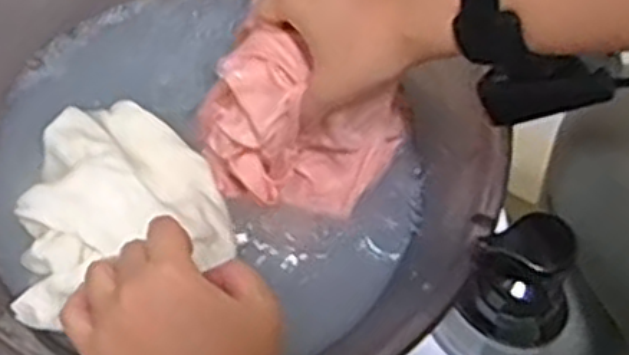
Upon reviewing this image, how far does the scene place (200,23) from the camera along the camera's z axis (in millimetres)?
696

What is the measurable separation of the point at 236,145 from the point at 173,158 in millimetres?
65

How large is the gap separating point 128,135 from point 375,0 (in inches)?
8.45

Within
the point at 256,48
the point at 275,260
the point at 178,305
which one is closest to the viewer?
the point at 178,305

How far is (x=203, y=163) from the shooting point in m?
0.644

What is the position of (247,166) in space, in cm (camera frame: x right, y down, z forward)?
(-4.4, -0.7, 60.6)

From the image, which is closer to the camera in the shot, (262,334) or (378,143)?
(262,334)

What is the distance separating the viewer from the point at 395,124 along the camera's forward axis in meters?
0.647

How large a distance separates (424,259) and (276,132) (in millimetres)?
149

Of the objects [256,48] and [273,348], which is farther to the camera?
[256,48]

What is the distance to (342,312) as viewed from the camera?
24.77 inches

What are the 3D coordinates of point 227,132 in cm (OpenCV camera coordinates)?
(-5.6, -2.9, 59.8)

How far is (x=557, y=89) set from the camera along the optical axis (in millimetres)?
493

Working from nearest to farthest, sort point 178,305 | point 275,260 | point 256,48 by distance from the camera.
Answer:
point 178,305 → point 256,48 → point 275,260

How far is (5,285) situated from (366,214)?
249 millimetres

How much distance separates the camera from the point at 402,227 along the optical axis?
2.139ft

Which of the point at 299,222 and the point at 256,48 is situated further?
the point at 299,222

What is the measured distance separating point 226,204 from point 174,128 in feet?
0.227

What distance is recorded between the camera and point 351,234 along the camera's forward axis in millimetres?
643

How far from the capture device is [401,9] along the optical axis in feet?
1.606

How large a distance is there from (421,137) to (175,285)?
11.02 inches

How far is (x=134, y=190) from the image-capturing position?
0.601 m

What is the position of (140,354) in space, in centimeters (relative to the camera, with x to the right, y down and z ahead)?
(-8.5, 8.6, 44.9)
